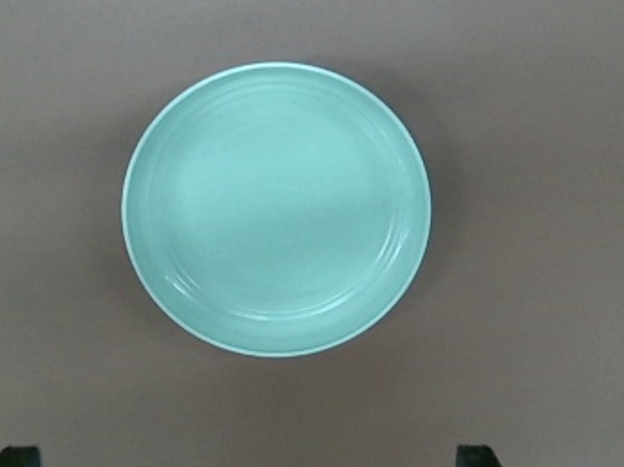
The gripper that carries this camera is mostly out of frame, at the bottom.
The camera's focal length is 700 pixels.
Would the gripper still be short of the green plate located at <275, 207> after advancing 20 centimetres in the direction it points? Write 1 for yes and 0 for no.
1
